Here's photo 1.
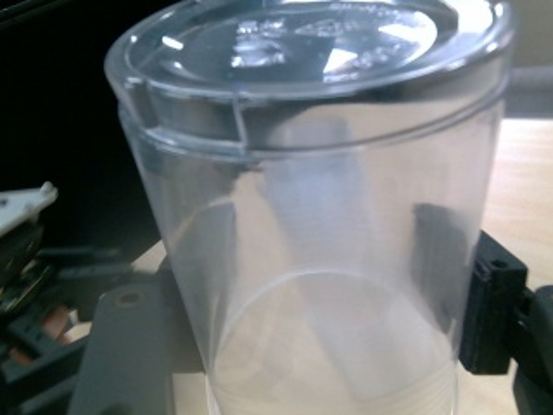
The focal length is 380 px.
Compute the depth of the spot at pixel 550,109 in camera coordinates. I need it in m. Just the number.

1.58

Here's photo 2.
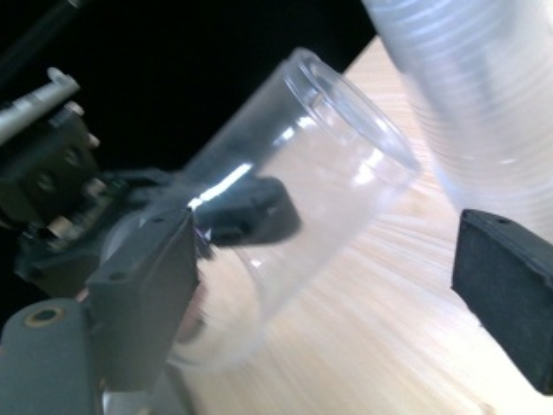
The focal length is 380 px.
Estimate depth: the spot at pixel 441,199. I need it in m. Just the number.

0.29

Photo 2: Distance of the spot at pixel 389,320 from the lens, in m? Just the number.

0.25

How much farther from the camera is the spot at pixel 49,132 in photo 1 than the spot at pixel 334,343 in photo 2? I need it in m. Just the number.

0.60

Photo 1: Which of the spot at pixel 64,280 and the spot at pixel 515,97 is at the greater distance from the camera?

spot at pixel 515,97

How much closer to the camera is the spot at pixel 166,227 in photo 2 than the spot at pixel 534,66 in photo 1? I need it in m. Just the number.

1.42

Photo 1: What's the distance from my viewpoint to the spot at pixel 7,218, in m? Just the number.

0.23

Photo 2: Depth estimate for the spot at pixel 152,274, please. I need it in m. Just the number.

0.07

